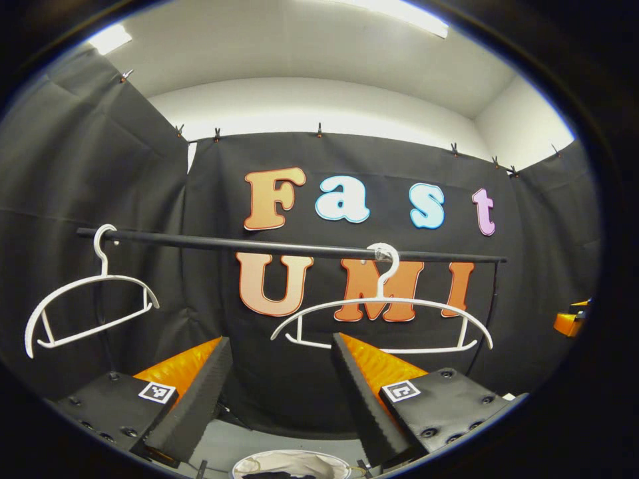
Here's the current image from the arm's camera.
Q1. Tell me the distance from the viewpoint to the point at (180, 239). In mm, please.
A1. roughly 238 mm

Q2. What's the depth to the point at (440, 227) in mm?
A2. roughly 840 mm

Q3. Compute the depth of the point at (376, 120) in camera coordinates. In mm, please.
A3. roughly 1046 mm

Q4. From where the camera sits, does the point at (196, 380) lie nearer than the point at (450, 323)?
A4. yes

